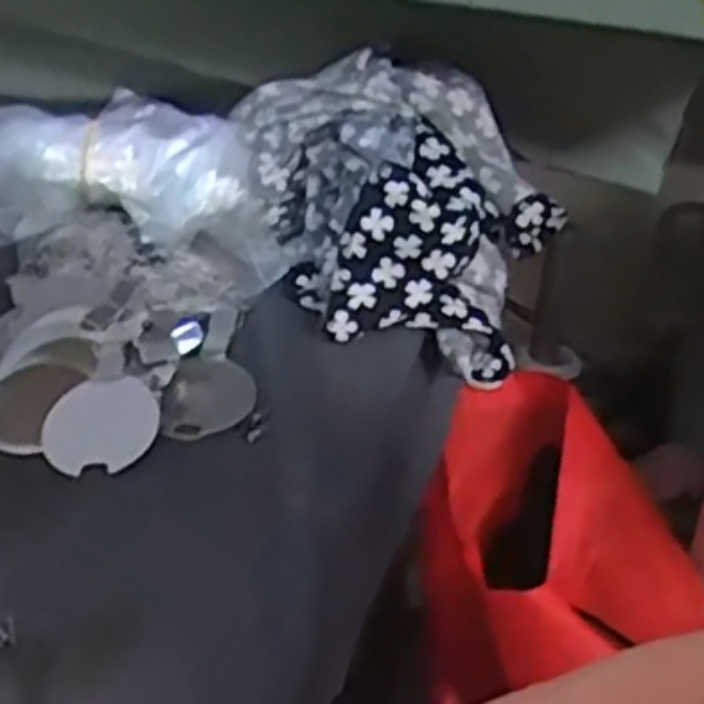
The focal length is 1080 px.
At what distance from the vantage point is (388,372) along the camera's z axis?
60.9 centimetres

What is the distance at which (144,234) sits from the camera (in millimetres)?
623

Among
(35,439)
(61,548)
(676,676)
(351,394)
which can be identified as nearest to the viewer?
(676,676)

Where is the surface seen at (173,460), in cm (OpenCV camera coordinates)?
(-8.4, 5.1, 50.7)

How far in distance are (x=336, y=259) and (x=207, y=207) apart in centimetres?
7.8

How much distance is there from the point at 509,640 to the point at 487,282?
244 millimetres

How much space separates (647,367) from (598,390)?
6.2cm

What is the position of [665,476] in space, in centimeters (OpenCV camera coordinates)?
(30.3, 12.1, 104.3)

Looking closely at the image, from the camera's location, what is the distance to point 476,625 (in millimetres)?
820

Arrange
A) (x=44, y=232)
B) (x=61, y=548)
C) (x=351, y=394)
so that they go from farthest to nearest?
(x=44, y=232) > (x=351, y=394) > (x=61, y=548)

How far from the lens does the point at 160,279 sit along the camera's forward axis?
24.05 inches

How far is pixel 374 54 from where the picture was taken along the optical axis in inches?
25.62

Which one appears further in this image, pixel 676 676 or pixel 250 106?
pixel 250 106

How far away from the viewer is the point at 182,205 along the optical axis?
609 mm

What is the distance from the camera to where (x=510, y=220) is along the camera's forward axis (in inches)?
25.23

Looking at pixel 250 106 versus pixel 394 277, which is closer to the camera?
pixel 394 277

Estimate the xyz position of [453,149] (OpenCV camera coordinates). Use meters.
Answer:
(0.058, -0.115, 0.618)

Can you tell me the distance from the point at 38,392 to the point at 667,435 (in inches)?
32.58

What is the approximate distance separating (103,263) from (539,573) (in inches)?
16.57

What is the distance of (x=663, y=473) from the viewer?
1.042 m

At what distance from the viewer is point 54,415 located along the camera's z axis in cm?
52.0

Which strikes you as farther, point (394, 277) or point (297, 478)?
point (394, 277)
